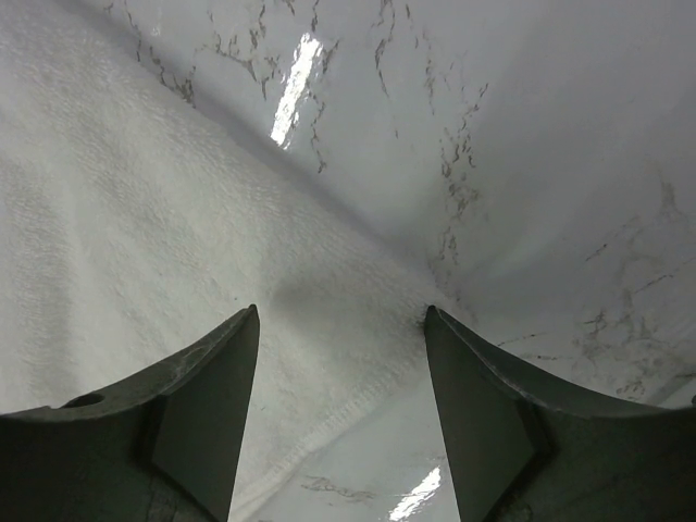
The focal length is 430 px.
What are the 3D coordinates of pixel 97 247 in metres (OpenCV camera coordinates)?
(-0.108, -0.006, 0.183)

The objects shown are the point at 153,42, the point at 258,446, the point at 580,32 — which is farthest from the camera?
the point at 258,446

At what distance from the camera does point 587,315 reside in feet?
0.453

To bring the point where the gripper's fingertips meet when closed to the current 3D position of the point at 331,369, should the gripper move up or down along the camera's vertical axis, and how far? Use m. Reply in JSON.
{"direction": "down", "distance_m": 0.023}

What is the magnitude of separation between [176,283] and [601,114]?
161mm

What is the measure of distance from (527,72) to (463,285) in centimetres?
6.8

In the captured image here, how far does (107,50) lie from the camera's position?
5.87 inches

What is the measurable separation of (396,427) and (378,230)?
92 millimetres

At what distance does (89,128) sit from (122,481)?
147 mm

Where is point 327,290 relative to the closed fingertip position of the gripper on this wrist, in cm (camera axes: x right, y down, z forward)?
(-0.5, -1.0, 1.4)

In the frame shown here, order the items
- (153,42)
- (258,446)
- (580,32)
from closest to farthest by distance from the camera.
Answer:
(580,32) → (153,42) → (258,446)

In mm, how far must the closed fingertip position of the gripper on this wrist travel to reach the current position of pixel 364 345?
24

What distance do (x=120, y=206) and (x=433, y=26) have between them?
0.440 feet

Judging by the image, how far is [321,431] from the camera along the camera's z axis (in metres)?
0.192

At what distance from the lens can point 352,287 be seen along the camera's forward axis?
0.159 meters

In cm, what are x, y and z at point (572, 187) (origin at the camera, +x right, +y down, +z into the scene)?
(6.6, -2.2, 12.4)

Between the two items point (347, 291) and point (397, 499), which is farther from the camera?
point (397, 499)

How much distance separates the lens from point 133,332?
19.5cm

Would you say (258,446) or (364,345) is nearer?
(364,345)

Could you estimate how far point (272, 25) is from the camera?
130mm

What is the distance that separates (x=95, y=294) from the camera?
19.5cm

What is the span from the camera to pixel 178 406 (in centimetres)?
8.1

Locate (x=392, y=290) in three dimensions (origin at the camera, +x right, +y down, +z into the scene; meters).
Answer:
(0.017, 0.010, 0.155)

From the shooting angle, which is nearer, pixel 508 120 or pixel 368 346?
pixel 508 120

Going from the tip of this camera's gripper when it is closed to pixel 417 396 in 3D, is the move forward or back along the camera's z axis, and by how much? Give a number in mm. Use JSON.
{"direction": "forward", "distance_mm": 25}

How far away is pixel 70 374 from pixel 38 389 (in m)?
0.029

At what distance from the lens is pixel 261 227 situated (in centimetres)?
15.8
